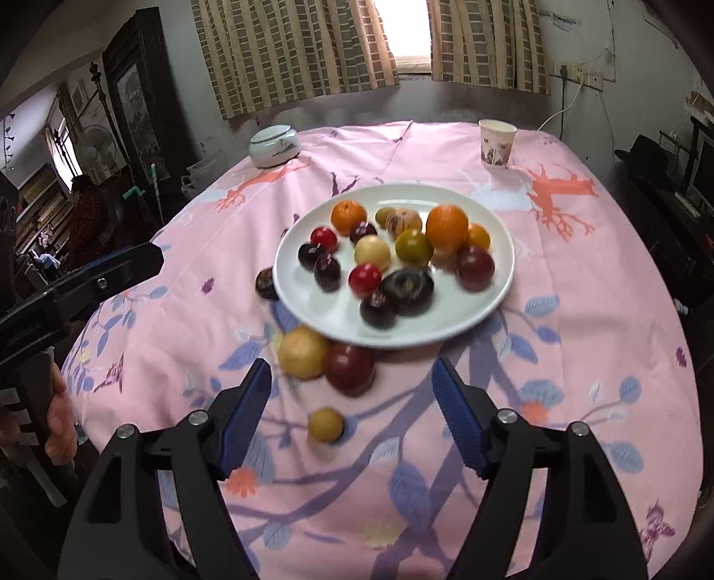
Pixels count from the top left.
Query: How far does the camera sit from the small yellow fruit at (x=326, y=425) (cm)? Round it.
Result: 18
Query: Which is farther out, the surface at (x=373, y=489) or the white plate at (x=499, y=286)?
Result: white plate at (x=499, y=286)
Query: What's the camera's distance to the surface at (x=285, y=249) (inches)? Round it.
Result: 12
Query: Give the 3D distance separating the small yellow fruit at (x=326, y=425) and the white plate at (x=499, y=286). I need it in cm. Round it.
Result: 19
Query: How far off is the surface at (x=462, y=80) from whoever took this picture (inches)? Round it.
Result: 29
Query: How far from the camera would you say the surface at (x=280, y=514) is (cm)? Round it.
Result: 14
